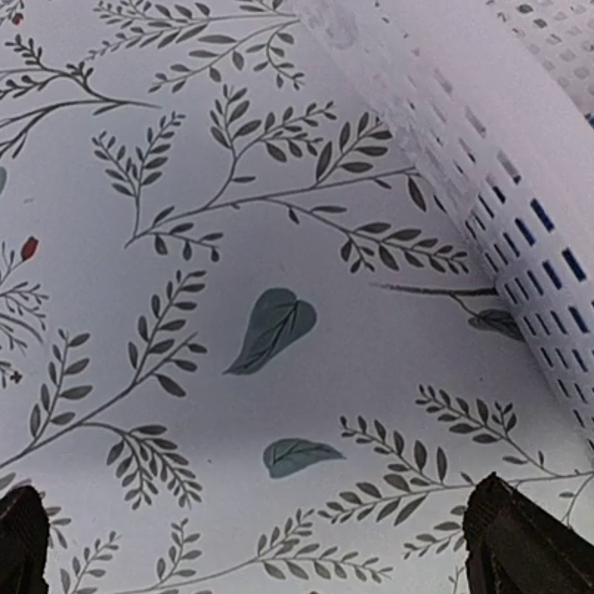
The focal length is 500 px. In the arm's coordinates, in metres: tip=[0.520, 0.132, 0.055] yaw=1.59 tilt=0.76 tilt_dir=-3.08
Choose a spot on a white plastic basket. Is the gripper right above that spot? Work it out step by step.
White plastic basket: at (529, 33)
Spot straight below the gripper: (264, 487)
Error right in the picture ≈ 0.120 m
Error up in the picture ≈ 0.168 m
Picture right, in the arm's axes = (cos(yaw), sin(yaw)) = (cos(1.59), sin(1.59)) = (-0.019, 1.000)
Picture up, in the arm's axes = (-sin(yaw), cos(yaw)) = (-1.000, -0.019)
Move = error right × picture right + error up × picture up = 0.120 × (-0.019, 1.000) + 0.168 × (-1.000, -0.019) = (-0.170, 0.117) m
Goal = tip + move = (0.520, 0.132) + (-0.170, 0.117) = (0.350, 0.249) m
Length of the move = √((-0.170)² + 0.117²) = 0.206 m
Lined up (within 0.02 m)? 0.206 ≥ 0.02, so no
